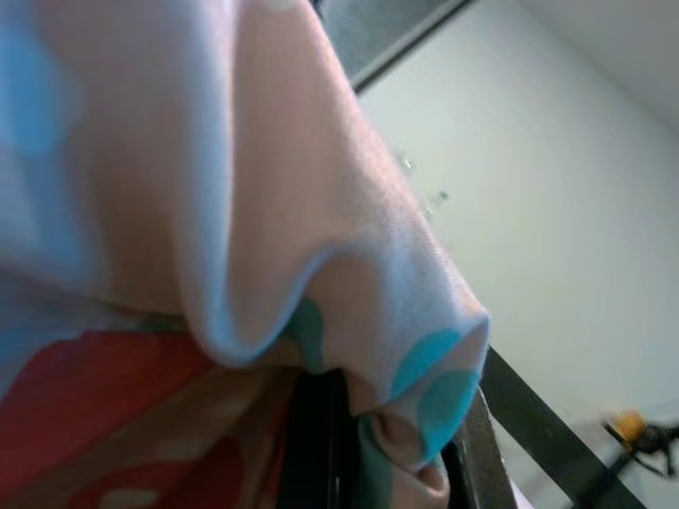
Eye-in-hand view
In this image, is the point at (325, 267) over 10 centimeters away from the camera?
no
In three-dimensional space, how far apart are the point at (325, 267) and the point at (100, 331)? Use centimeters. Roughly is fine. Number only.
5
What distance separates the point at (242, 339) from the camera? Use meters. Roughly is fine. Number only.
0.07
